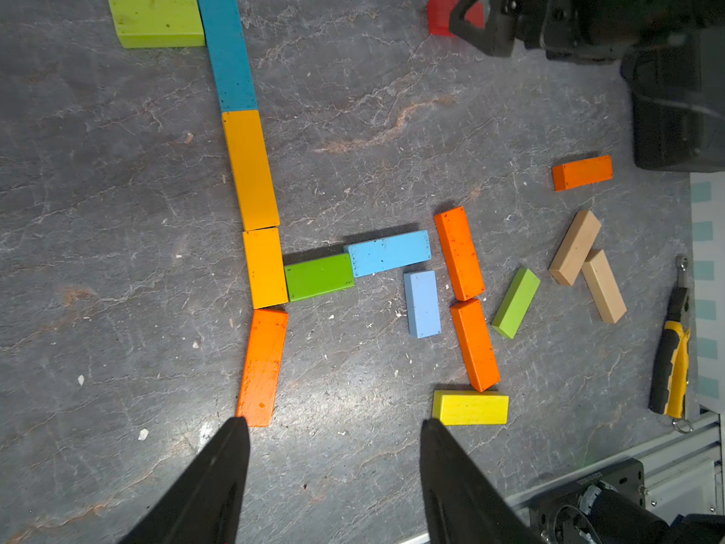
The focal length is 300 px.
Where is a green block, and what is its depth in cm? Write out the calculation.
Position in the image: (320, 276)
Edge pixels: (287, 284), (352, 269)
Size in the image = √((352 − 287)² + (284 − 269)²) = 67 px
True size ≈ 5.9 cm
Depth = focal length × true size ÷ size in the image = 300 × 5.9 ÷ 67 = 26.4 cm
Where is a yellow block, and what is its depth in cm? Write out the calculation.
Position in the image: (242, 123)
Edge pixels: (233, 172), (268, 165)
Size in the image = √((268 − 233)² + (172 − 165)²) = 36 px
True size ≈ 2.9 cm
Depth = focal length × true size ÷ size in the image = 300 × 2.9 ÷ 36 = 24.2 cm
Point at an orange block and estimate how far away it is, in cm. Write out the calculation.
Position in the image: (269, 320)
Edge pixels: (244, 365), (279, 371)
Size in the image = √((279 − 244)² + (371 − 365)²) = 36 px
True size ≈ 2.8 cm
Depth = focal length × true size ÷ size in the image = 300 × 2.8 ÷ 36 = 23.3 cm
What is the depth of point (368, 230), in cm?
29.6
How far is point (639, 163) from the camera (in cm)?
42.5
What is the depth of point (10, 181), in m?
0.21
